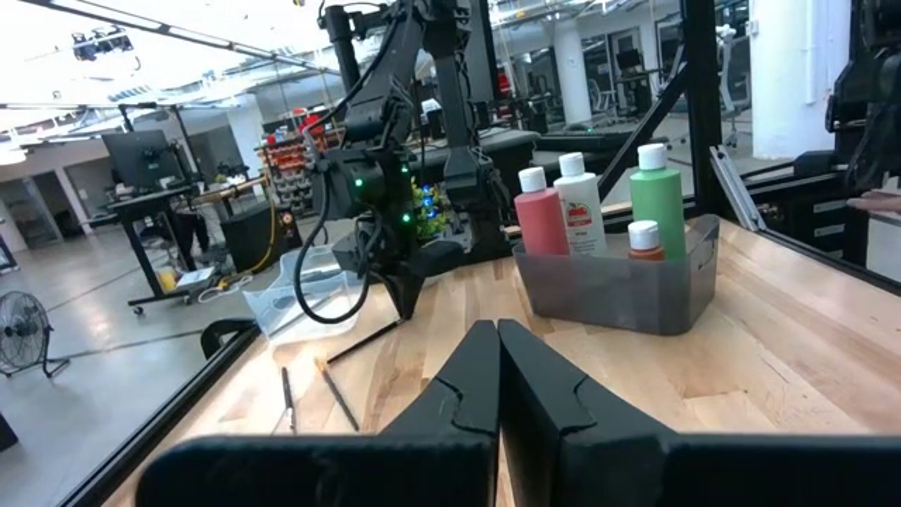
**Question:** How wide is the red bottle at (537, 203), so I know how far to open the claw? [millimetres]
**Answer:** 48 millimetres

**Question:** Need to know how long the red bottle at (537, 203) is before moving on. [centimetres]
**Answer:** 9.7 centimetres

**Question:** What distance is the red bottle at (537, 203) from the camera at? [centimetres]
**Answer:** 49.9 centimetres

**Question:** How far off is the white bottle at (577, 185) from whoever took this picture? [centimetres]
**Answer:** 52.8 centimetres

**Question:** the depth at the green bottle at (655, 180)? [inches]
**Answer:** 18.1 inches

